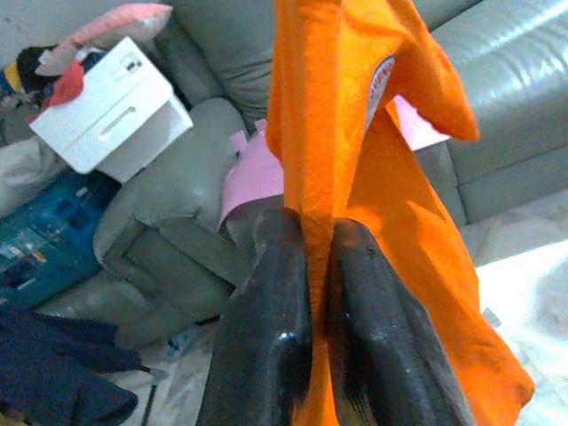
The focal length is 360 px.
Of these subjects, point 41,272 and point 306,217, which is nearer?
point 306,217

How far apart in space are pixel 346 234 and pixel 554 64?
2.869ft

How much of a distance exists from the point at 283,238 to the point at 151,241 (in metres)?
0.931

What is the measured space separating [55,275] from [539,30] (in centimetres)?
136.1

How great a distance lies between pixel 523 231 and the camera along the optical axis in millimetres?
904

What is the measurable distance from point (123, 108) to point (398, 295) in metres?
1.011

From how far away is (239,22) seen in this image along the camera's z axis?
950 millimetres

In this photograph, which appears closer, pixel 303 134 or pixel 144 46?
pixel 303 134

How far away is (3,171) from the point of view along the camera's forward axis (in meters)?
0.951

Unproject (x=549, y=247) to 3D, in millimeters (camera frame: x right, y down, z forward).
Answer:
(628, 77, 847)

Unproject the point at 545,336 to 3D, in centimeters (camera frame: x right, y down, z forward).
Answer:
(54.6, 25.7, 75.0)

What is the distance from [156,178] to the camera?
0.935m

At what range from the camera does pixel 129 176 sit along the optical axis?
1027 mm

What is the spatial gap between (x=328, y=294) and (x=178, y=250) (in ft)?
3.081

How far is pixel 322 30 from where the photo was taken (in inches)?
2.88

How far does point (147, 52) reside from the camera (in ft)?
3.385

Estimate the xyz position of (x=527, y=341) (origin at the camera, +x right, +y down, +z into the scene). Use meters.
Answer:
(0.517, 0.271, 0.763)

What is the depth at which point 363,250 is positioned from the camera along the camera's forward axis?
72mm

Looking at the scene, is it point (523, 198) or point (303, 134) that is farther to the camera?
point (523, 198)

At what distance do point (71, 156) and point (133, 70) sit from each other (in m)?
0.273

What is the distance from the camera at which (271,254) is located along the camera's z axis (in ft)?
0.224
